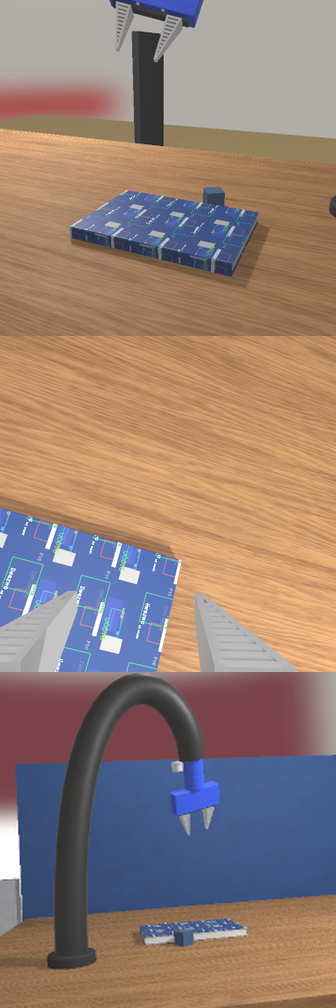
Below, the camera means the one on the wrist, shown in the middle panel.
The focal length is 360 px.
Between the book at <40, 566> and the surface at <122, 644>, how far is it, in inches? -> About 4.5 inches.
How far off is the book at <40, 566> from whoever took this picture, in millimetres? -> About 357 millimetres.
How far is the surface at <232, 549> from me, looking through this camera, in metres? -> About 0.434 metres.
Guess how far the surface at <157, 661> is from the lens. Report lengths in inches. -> About 14.3 inches.
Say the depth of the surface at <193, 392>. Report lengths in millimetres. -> About 474 millimetres.
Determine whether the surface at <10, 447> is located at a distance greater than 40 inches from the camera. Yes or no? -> No.
